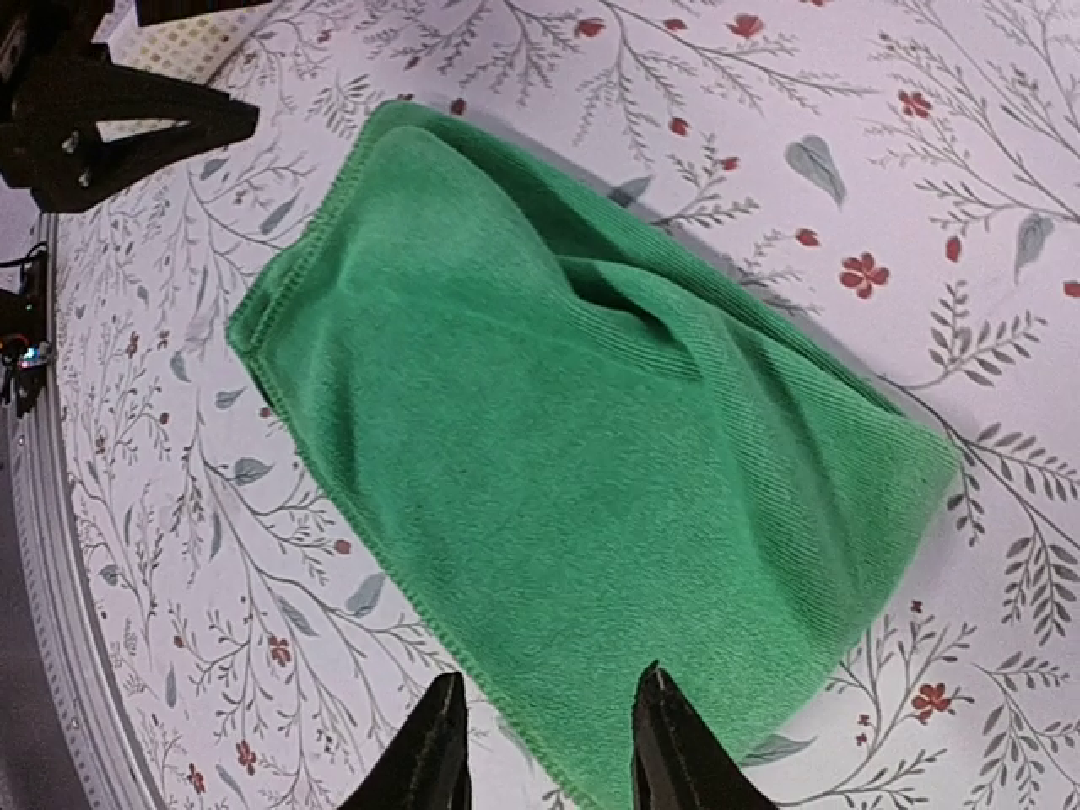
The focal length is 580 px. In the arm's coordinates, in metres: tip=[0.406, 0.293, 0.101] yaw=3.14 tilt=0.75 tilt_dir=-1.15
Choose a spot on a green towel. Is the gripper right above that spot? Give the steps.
Green towel: pixel (604, 468)
Going straight down, the gripper lands at: (642, 625)
Gap right in the image: about -0.011 m
Gap up in the image: about 0.050 m
Image right, in the arm's axes = (cos(yaw), sin(yaw)) = (cos(3.14), sin(3.14)) = (-1.000, 0.002)
Image up, in the arm's axes = (-sin(yaw), cos(yaw)) = (-0.002, -1.000)
Move = gap right * image right + gap up * image up = -0.011 * (-1.000, 0.002) + 0.050 * (-0.002, -1.000) = (0.011, -0.050) m
New position = tip + move = (0.406, 0.293) + (0.011, -0.050) = (0.417, 0.243) m
Length of the move = sqrt(0.011^2 + (-0.050)^2) = 0.051 m
Lined up (within 0.02 m)? 0.051 >= 0.02, so no
